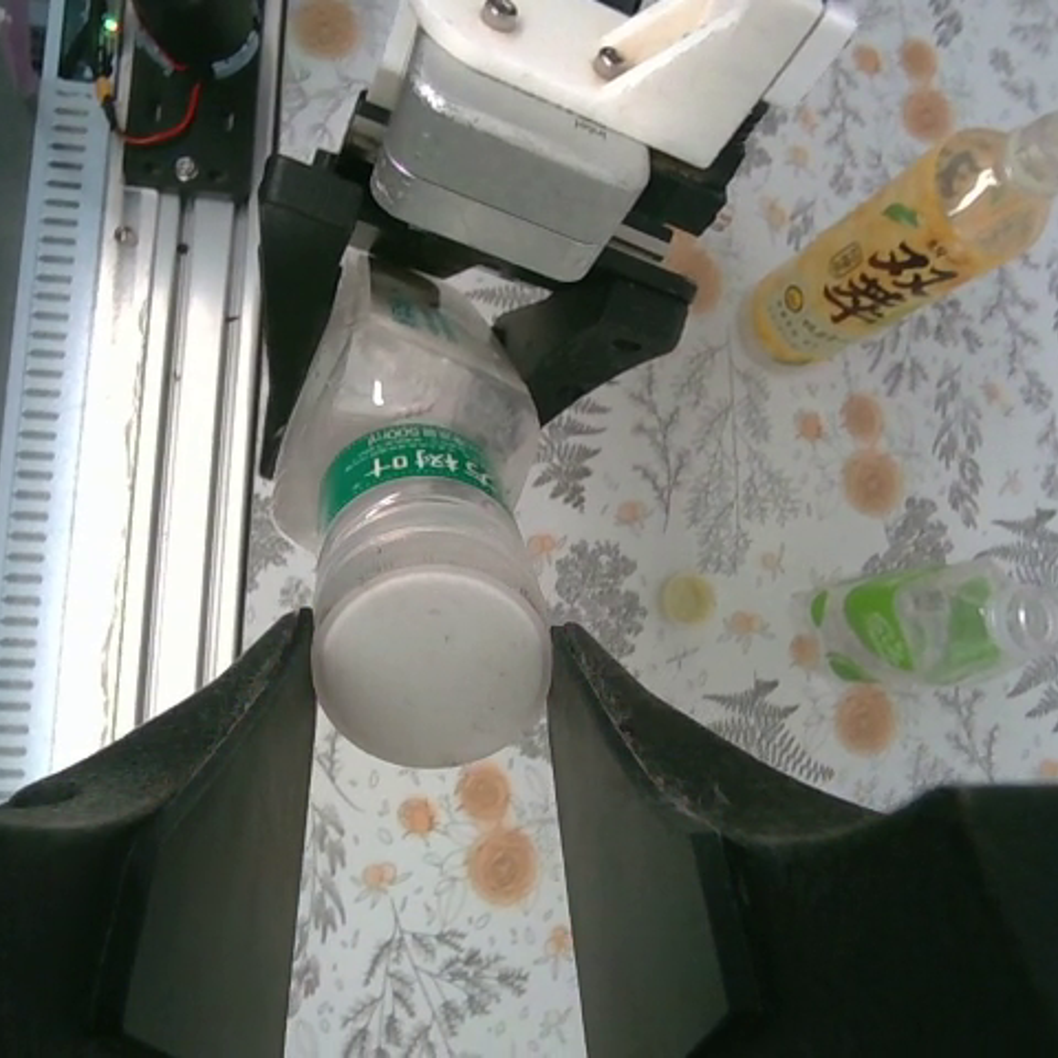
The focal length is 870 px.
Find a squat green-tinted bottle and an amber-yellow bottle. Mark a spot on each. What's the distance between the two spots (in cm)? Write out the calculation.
Squat green-tinted bottle: at (915, 624), depth ≈ 41.7 cm
Amber-yellow bottle: at (904, 252), depth ≈ 39.7 cm
Offset across the image ≈ 17.5 cm
Depth offset = 41.7 - 39.7 = 2.0 cm
Straight-line distance = √(offset across the image² + depth offset²) = √(17.5² + 2.0²) = 17.6 cm
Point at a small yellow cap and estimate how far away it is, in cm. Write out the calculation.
Location: (684, 598)
Edges: (657, 599), (715, 599)
Apparent span = 715 - 657 = 58 px
Actual span ≈ 3.6 cm
Distance = focal length × actual span / apparent span = 870 × 3.6 / 58 = 54.0 cm
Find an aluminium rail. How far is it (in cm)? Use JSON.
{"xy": [144, 441], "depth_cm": 47.3}
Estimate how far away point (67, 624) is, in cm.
45.5
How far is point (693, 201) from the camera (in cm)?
14.9
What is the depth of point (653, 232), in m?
0.209
